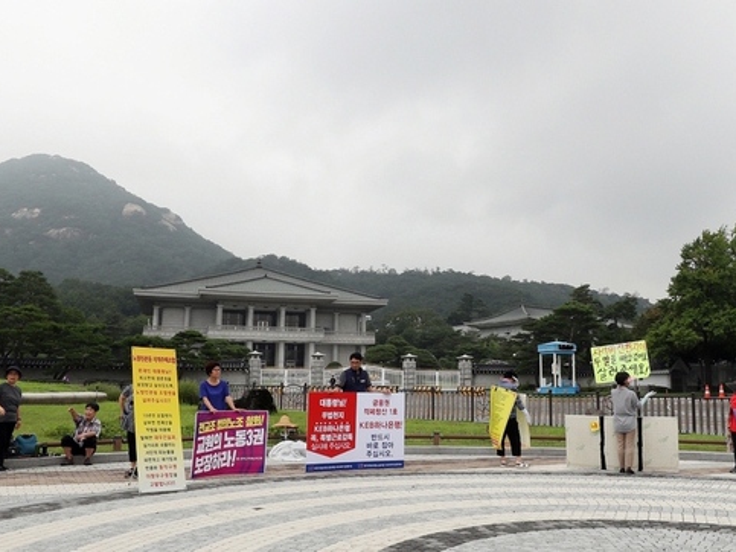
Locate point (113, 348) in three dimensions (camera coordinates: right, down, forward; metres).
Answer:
(-15.57, 4.44, 45.07)

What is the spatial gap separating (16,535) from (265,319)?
58.0 metres

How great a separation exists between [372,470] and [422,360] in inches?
1819

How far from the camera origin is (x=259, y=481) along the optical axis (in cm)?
1076

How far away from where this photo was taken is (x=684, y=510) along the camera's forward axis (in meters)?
8.38

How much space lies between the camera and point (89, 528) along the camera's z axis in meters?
7.31

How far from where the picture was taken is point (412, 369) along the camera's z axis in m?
39.2

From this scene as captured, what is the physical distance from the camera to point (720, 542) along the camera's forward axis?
260 inches

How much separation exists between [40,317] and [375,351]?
23.6 metres

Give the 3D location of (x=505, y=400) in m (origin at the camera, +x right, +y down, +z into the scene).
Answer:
(2.34, 2.12, 12.21)

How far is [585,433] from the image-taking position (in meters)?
12.4

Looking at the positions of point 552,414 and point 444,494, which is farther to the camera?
point 552,414

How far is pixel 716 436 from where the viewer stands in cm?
1663

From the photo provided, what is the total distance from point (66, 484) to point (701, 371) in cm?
5000

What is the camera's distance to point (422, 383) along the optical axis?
40868 mm

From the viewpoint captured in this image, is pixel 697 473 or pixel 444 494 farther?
pixel 697 473

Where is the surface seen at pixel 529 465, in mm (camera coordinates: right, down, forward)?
(2913, 3422, 12911)

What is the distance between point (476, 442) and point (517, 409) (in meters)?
4.83

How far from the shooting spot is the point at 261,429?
11.6 meters

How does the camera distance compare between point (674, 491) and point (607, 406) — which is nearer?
point (674, 491)

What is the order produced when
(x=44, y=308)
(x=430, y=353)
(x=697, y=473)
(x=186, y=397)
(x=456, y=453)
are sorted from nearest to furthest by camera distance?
(x=697, y=473)
(x=456, y=453)
(x=186, y=397)
(x=44, y=308)
(x=430, y=353)

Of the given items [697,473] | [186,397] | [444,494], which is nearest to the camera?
[444,494]

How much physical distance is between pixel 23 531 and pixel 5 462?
5.89 meters
